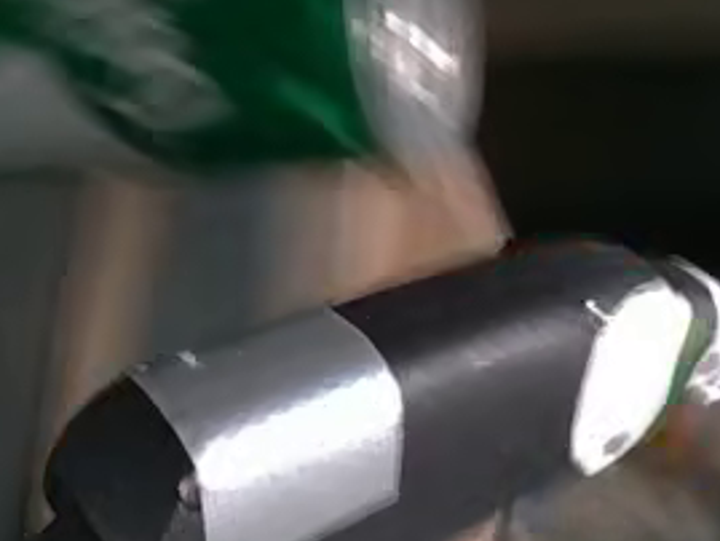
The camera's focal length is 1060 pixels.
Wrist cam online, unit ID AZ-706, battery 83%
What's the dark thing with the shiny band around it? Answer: a rounded, tube-like object, exact type unclear
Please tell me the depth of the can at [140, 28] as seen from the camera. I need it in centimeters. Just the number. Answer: 19.9
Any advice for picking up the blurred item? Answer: get a sharper view first, then grip gently
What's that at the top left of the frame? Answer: something blurry, green and whitish, can't tell exactly
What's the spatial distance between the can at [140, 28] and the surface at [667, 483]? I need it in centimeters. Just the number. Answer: 459.6
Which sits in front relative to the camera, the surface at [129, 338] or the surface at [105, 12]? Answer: surface at [105, 12]
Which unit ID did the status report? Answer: AZ-706
